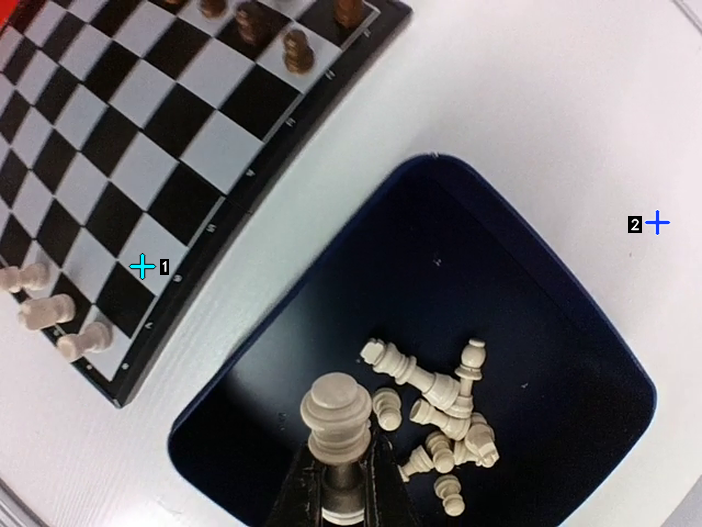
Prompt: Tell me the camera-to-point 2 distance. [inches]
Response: Around 7.5 in

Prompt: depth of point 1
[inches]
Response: Around 7.1 in

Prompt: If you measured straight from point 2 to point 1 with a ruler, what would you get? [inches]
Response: Around 12.5 in

